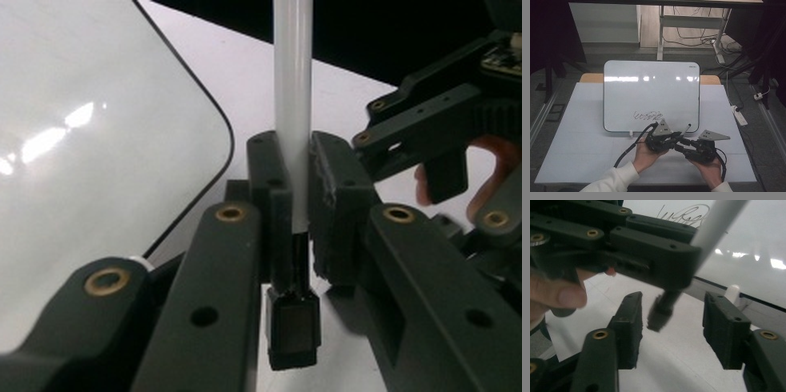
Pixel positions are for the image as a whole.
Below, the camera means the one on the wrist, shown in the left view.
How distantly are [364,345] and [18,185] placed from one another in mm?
186

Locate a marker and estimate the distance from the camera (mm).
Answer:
(292, 74), 104 mm

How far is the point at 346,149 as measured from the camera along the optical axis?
0.331ft

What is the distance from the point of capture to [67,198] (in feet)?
0.537

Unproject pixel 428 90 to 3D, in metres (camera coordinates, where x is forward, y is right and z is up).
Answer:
(0.161, 0.077, 0.049)

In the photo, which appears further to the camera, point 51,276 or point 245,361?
point 51,276

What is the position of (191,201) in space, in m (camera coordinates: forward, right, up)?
(0.206, -0.040, -0.003)

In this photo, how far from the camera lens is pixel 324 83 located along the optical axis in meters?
0.362

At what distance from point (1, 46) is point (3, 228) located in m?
0.082

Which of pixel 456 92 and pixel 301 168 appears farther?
pixel 456 92

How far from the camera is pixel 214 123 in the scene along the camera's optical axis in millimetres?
230

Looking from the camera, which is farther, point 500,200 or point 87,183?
point 87,183

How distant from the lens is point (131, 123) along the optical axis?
192mm

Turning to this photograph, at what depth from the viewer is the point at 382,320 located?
7.5 centimetres

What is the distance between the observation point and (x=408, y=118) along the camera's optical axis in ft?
0.480

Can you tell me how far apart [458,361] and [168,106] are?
198 mm

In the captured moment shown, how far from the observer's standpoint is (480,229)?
3.91 inches

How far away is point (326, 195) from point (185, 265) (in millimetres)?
42
